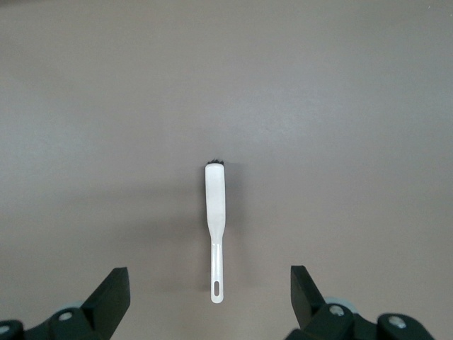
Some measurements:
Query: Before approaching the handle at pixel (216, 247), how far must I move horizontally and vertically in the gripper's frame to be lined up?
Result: Move the gripper 1.0 centimeters left and 14.2 centimeters down.
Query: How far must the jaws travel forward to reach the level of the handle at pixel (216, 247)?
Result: Something like 38.4 centimeters.
